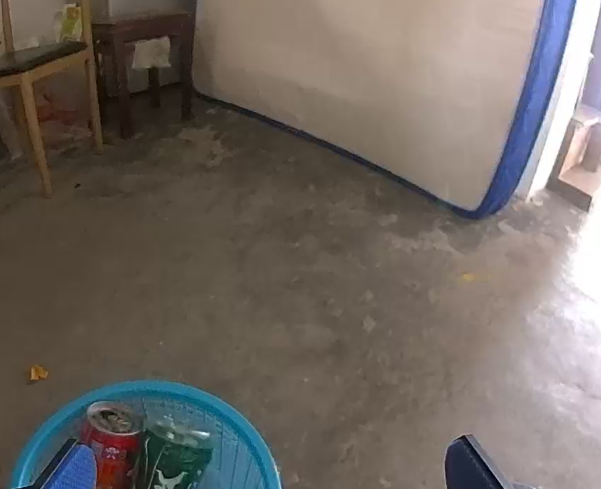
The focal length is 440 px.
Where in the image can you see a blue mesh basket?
[254,468]

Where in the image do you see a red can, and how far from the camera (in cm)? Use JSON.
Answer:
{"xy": [114, 451], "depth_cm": 33.0}

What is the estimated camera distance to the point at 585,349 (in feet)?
2.573

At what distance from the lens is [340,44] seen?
125.5 centimetres

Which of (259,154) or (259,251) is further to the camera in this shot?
(259,154)

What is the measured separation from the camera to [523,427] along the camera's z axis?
2.027 feet

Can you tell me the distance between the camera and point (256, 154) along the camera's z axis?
1377 mm

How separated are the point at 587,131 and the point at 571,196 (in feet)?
1.177

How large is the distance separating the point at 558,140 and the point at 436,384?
1.090m

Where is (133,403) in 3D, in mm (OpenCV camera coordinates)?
(-165, 152, 385)

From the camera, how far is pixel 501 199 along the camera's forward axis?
1.133 metres

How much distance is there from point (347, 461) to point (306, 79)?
3.955ft

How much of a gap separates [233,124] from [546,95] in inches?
42.66

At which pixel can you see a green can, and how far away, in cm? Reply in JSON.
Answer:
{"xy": [171, 479], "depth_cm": 32.8}

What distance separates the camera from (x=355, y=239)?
40.14 inches

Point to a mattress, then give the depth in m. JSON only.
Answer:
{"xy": [367, 16], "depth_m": 1.156}

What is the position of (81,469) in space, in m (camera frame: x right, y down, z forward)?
(-0.055, 0.054, 0.088)

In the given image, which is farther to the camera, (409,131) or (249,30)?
(249,30)

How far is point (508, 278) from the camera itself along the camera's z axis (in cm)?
95.5

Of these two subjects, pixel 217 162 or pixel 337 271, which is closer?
pixel 337 271

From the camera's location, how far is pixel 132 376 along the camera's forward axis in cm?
64.3
